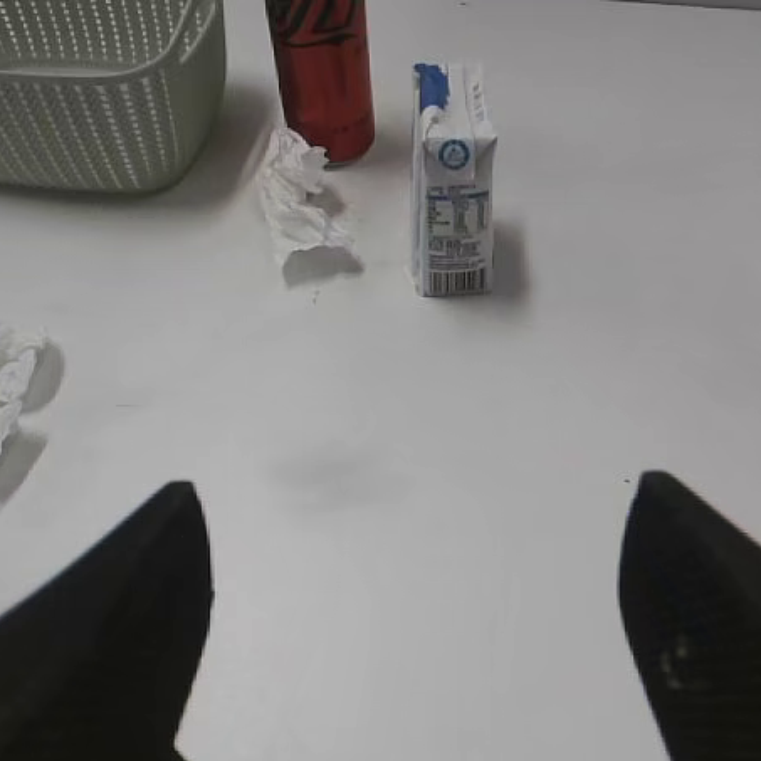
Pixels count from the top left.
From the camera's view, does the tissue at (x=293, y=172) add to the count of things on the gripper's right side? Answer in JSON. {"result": "no"}
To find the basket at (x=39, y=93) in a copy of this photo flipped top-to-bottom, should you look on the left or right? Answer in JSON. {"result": "left"}
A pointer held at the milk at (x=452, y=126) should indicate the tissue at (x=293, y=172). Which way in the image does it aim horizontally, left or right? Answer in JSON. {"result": "left"}
